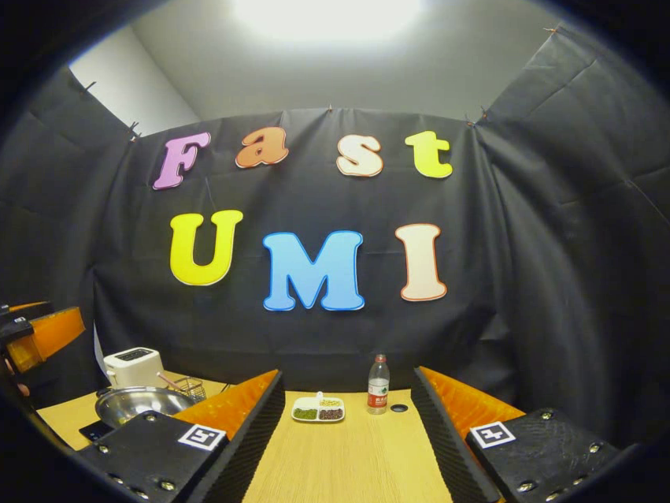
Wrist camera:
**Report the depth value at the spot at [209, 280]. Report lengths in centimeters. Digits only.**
84

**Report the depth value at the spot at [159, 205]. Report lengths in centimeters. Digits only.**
92

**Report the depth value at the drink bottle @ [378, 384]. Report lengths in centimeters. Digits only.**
61

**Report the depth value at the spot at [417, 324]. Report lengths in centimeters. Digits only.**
79

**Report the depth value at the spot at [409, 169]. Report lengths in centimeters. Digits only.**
93

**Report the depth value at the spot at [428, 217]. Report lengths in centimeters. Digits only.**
87

